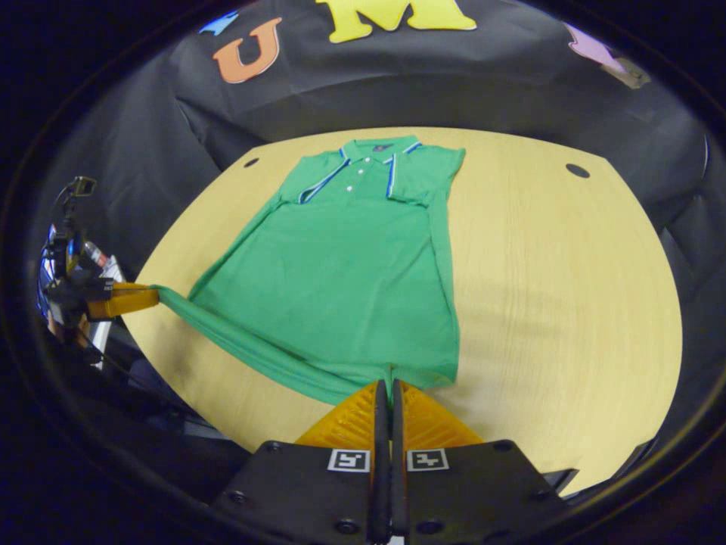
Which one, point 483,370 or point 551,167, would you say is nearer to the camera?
point 483,370

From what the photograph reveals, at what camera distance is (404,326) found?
21.5 cm

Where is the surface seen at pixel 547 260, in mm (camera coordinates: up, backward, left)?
(18, -214, -205)

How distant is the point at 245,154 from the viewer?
2.313 ft

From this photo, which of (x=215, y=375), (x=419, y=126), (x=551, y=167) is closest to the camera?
(x=215, y=375)

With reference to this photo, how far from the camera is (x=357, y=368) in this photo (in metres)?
0.196

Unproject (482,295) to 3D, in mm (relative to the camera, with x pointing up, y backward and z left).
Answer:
(-25, -213, -115)

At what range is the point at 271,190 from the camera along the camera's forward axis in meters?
0.449

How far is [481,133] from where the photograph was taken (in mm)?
431

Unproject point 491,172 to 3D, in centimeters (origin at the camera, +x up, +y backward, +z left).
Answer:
(18.9, -32.8, -20.7)

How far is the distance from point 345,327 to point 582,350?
23.9 centimetres

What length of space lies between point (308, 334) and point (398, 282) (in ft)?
0.357

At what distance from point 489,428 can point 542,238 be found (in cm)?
24.5

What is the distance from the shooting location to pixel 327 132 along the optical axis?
0.602 metres

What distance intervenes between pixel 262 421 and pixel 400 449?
19.3cm

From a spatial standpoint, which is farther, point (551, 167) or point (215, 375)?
point (551, 167)

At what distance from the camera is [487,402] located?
153 mm

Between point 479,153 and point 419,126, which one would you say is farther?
point 419,126

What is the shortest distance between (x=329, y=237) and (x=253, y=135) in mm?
690

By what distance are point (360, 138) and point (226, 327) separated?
54.4 cm

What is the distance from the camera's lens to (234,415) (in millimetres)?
194

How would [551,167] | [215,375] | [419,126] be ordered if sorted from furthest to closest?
1. [419,126]
2. [551,167]
3. [215,375]

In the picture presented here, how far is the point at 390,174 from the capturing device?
1.225 feet
